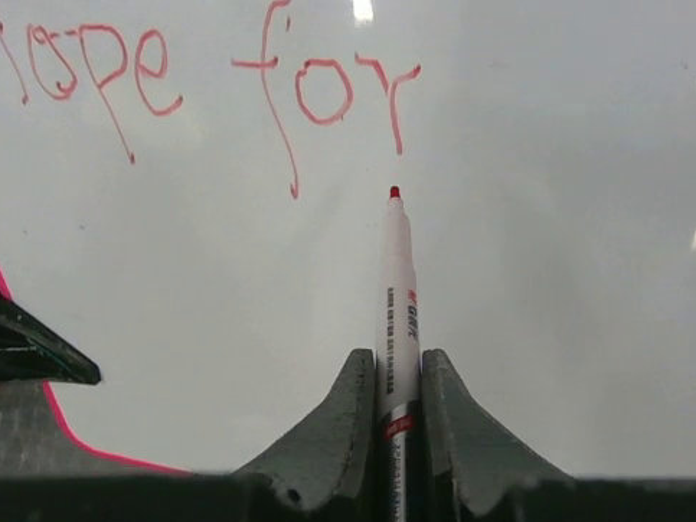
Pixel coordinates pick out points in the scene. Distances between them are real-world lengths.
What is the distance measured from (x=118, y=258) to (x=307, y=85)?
0.140 m

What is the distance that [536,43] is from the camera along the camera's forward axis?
200mm

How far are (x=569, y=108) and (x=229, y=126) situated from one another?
0.131m

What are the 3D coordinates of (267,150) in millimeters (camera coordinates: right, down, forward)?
(-31, -44, 255)

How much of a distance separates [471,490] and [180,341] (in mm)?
283

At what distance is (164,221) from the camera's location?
0.958 ft

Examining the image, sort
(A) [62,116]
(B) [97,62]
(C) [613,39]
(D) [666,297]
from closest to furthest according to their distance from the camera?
(C) [613,39] < (D) [666,297] < (B) [97,62] < (A) [62,116]

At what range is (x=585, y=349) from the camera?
25.1 centimetres

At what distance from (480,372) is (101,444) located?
0.265 m

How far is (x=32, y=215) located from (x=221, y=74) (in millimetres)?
137

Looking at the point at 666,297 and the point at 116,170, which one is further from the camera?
the point at 116,170

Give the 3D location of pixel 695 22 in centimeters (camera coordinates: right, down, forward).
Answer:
(10.5, -7.2, 18.1)

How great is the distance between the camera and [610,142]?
206mm

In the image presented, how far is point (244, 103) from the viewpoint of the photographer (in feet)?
0.811

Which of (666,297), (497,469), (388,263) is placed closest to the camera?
(497,469)

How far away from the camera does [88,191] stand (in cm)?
29.8

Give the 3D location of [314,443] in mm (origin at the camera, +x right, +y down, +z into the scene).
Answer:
(-5, 26, 89)

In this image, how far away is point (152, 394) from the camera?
0.364 metres

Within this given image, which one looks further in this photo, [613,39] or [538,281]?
[538,281]

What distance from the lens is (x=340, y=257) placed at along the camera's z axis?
0.882 ft

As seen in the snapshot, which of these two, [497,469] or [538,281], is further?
[538,281]

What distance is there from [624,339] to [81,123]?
245 mm

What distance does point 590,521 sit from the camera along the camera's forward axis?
1.24 inches
